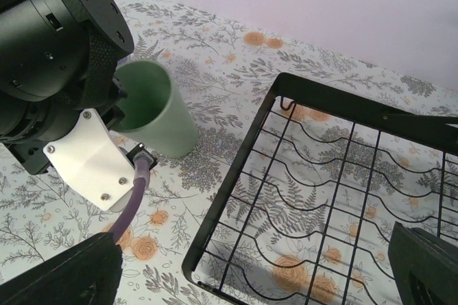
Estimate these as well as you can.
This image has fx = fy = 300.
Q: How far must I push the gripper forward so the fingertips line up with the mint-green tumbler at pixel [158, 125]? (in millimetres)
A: Around 213 mm to go.
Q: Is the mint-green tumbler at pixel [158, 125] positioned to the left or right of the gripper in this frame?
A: Going by the photo, left.
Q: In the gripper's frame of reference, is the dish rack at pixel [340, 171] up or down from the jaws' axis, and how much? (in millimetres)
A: You'd move 141 mm down.
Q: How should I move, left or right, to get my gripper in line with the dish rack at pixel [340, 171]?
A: The answer is right.
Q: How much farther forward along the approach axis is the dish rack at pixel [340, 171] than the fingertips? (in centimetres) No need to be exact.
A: Still 29 cm.
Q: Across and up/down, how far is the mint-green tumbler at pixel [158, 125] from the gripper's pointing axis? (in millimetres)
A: Move 110 mm left and 44 mm down.
